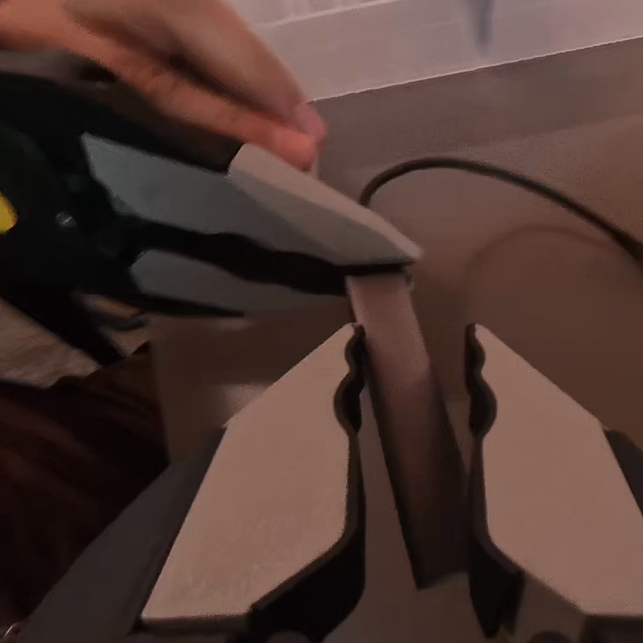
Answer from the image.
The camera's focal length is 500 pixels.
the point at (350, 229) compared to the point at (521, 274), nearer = The point at (350, 229).
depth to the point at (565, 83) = 27.6 centimetres.
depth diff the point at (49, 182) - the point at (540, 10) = -8.9 centimetres.
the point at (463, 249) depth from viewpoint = 24.8 centimetres.
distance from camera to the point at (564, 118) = 26.7 centimetres.
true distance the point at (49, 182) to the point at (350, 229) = 9.0 centimetres.
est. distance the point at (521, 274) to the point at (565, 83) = 12.5 centimetres.
